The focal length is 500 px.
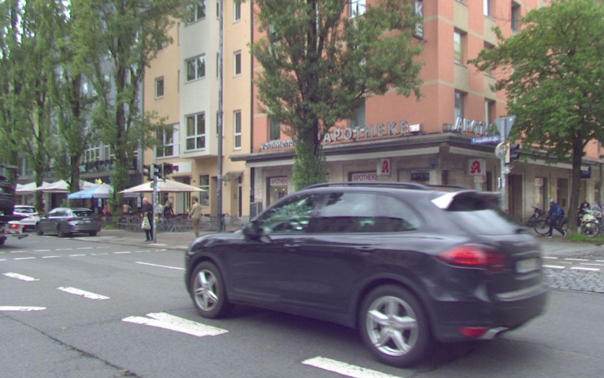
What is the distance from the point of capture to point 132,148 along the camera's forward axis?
31.5 meters

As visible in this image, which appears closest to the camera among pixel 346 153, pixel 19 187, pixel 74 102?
pixel 19 187

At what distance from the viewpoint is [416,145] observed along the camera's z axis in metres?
21.3

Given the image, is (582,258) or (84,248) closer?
(582,258)

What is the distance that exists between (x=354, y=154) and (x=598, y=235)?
19.9m

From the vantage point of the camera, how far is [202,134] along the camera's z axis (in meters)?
36.3

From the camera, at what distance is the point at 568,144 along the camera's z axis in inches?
757

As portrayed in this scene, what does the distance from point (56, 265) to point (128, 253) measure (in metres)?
3.81

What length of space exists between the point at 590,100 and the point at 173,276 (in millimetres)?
14848

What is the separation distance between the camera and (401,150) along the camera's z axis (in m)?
21.9

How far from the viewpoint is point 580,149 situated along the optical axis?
759 inches

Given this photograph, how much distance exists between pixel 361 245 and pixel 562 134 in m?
16.9

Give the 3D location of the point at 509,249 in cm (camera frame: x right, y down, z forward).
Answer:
(162, 46, 380)

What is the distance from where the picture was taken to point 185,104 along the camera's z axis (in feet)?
114

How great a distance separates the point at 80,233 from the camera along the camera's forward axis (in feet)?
83.3

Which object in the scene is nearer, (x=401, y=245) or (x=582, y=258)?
(x=582, y=258)

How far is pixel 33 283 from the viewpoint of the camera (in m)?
9.57

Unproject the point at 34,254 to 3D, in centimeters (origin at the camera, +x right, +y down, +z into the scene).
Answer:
(-840, 202, 1610)

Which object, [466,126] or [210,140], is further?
[210,140]

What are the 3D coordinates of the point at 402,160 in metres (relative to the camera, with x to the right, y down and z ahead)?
(4.79, -1.33, 23.41)

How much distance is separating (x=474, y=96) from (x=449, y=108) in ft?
8.34

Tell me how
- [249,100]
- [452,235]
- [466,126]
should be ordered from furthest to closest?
[249,100], [466,126], [452,235]

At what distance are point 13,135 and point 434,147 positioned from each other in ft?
112
